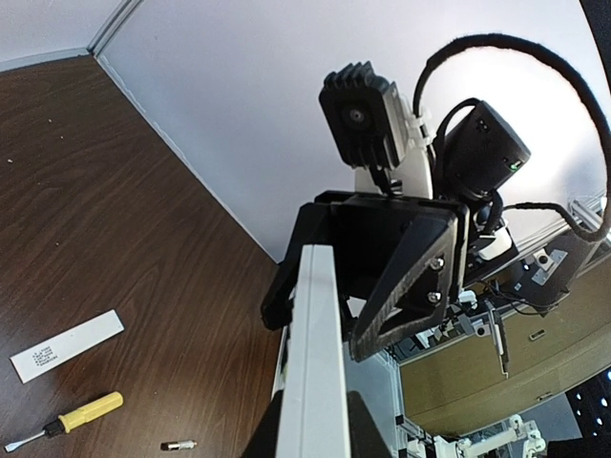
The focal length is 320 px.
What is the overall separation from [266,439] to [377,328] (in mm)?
80

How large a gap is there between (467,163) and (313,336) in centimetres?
18.0

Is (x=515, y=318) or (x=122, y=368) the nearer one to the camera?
(x=122, y=368)

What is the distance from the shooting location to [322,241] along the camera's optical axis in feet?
0.61

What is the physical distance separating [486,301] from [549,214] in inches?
11.56

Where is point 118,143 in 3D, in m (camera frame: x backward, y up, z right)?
(-0.481, 0.168, -0.346)

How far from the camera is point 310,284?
0.396 ft

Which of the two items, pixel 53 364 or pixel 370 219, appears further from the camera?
pixel 53 364

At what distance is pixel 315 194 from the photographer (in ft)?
2.31

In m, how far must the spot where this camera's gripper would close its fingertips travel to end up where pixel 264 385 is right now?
0.46

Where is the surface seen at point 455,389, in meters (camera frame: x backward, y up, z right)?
(-2.496, -1.363, 1.277)

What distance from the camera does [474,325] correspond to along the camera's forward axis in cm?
88.6

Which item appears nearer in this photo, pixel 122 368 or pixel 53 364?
pixel 53 364

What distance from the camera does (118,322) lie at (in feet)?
1.11

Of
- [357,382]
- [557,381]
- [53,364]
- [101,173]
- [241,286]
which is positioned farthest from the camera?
[557,381]

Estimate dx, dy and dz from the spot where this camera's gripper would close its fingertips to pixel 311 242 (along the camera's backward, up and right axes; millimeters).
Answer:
(-83, 51, -3)

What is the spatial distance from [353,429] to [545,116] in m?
0.78

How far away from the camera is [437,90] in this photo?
1.857ft

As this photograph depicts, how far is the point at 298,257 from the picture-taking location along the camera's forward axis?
0.17 metres

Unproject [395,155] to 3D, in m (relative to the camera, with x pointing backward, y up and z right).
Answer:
(-0.162, 0.044, 0.043)

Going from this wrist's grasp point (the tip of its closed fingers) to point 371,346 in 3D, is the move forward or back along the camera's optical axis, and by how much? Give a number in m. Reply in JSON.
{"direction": "forward", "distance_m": 0.043}

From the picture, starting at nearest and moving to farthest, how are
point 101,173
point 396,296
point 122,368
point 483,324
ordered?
point 396,296, point 122,368, point 101,173, point 483,324

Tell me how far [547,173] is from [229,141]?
74.6cm

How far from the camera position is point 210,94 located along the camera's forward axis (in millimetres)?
601

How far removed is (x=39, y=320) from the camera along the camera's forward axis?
25.3cm

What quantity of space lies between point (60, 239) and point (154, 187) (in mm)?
222

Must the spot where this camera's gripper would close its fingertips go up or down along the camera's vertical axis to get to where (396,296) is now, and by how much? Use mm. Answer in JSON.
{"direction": "up", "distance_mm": 27}
